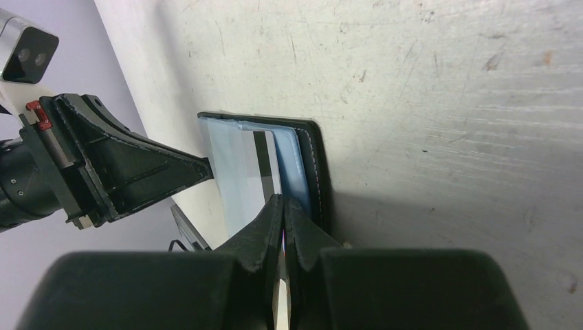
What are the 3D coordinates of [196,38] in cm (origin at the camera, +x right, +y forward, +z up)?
(-6.1, 19.5, 8.3)

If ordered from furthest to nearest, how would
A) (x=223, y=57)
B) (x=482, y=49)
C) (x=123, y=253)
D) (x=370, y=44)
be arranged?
(x=223, y=57), (x=370, y=44), (x=482, y=49), (x=123, y=253)

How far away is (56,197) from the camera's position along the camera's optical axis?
21.0 cm

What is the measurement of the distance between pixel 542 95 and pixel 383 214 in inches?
2.44

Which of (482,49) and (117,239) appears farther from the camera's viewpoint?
(117,239)

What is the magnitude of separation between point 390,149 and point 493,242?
3.7 centimetres

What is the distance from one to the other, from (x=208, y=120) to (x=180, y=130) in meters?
0.142

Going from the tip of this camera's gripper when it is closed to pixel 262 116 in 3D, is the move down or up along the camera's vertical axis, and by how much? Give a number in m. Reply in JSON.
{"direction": "up", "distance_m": 0.044}

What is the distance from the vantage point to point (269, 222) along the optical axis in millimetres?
103

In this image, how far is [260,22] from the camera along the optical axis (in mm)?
127

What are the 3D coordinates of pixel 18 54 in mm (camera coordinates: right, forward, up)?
(-185, 202, 75)

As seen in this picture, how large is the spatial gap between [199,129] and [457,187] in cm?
23.4

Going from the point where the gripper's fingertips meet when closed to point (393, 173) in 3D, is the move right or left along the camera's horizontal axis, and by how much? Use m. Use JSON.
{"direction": "right", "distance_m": 0.037}

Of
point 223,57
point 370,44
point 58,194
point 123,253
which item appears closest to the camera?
point 123,253

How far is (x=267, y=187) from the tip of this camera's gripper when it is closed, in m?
0.016

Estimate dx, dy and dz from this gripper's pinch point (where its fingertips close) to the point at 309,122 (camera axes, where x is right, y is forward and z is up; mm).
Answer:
(11, -25, 36)

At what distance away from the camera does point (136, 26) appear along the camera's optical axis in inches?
13.21

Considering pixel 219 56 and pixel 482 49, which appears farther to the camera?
pixel 219 56

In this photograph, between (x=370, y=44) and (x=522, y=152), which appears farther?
(x=370, y=44)

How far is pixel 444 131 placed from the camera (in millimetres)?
76

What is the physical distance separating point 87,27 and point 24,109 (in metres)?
0.505

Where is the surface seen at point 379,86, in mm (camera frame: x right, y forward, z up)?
(27, 88, 23)

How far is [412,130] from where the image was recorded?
0.277 ft

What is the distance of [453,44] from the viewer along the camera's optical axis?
0.067 meters

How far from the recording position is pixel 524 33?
56 mm

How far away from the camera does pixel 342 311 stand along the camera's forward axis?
30 mm

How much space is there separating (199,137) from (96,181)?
0.305ft
